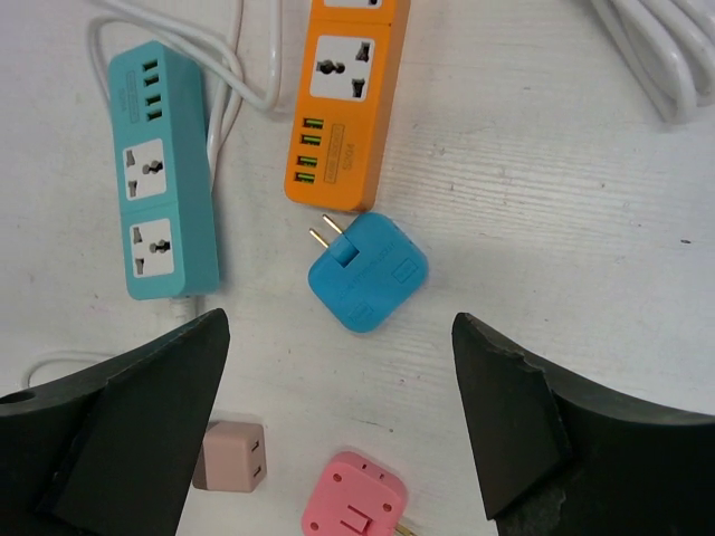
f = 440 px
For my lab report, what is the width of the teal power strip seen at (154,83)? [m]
0.06 metres.
